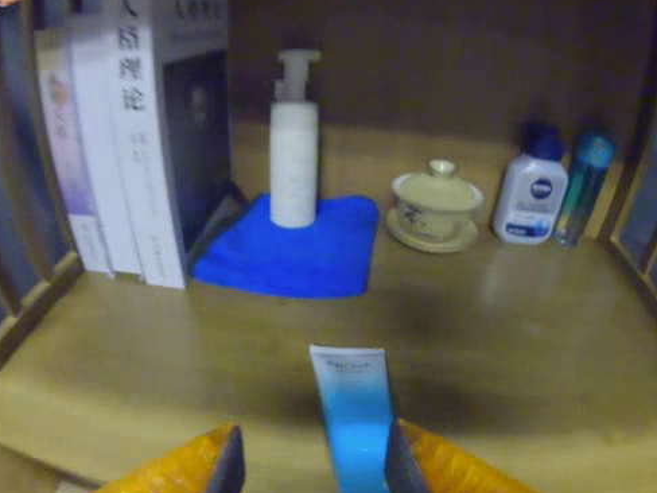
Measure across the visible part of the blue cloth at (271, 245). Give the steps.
Real size ≈ 13.1 cm
Endpoints: (211, 244), (371, 248)
Apparent size = √((371 - 211)² + (248 - 244)²) = 160 px
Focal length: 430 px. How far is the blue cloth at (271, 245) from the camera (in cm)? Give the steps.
Depth = focal length × real size / apparent size = 430 × 13.1 / 160 = 35.2 cm
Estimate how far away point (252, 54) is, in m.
0.350
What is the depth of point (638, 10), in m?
0.265
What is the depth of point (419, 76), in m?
0.353
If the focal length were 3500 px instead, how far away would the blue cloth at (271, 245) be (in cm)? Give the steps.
Depth = focal length × real size / apparent size = 3500 × 13.1 / 160 = 286.6 cm
